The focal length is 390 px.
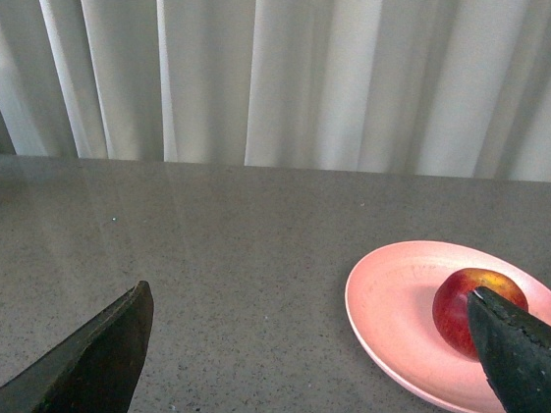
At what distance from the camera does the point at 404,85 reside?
64.4cm

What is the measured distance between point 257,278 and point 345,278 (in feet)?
0.345

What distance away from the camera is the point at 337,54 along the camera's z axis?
0.625 m

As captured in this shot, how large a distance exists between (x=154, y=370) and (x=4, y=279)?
0.249m

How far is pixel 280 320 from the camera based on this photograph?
0.412 metres

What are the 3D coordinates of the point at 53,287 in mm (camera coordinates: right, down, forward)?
(-260, 96, 451)

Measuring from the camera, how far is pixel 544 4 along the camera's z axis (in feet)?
1.896

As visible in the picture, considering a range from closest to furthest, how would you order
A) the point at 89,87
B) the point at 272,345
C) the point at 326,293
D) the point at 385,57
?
1. the point at 272,345
2. the point at 326,293
3. the point at 385,57
4. the point at 89,87

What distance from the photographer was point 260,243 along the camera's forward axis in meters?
0.531

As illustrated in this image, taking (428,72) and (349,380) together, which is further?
(428,72)

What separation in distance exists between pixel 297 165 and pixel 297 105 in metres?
0.117

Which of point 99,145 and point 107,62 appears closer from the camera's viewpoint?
point 107,62

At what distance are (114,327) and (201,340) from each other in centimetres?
32.9

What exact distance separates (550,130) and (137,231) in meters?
0.691

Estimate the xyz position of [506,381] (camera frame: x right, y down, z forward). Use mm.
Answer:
(51, 38, 85)

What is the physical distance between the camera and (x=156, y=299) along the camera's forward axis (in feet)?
1.430

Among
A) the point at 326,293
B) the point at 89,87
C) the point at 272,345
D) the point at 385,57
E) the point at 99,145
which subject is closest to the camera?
the point at 272,345

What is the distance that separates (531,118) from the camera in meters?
0.670

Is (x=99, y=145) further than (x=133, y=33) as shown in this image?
Yes

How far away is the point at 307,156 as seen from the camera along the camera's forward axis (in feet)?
2.412

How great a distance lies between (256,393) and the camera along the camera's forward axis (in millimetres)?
338

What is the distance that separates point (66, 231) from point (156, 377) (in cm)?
30.4

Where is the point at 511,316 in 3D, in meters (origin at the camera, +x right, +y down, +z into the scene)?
(0.052, 0.024, 0.085)
